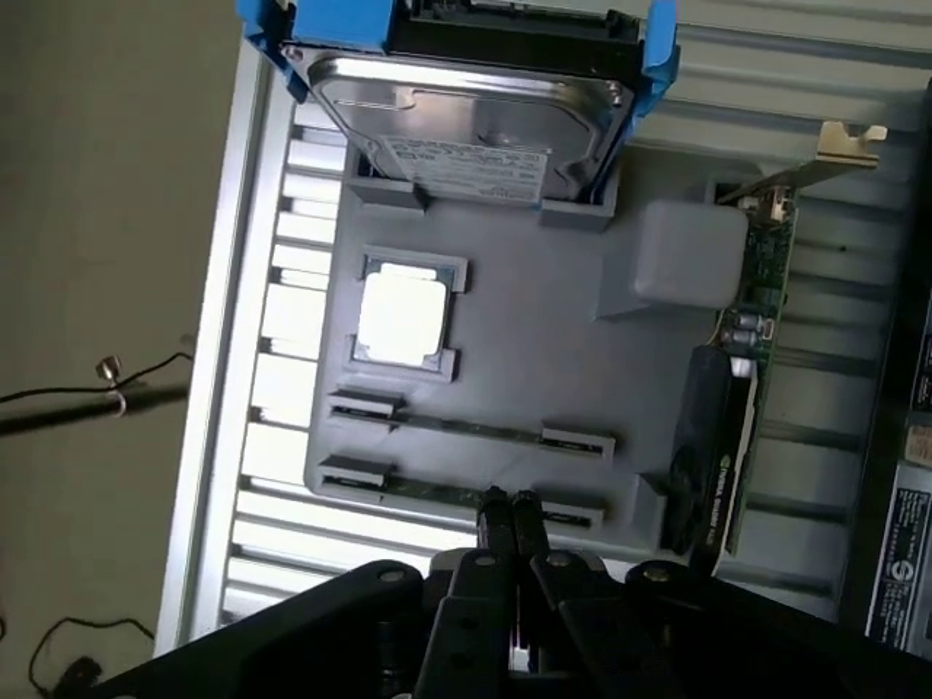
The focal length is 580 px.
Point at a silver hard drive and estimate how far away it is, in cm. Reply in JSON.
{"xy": [468, 131], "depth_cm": 19.0}
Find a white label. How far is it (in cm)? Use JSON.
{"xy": [444, 168], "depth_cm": 23.8}
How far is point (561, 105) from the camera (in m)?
0.159
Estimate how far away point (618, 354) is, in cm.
29.5
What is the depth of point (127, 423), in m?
1.275
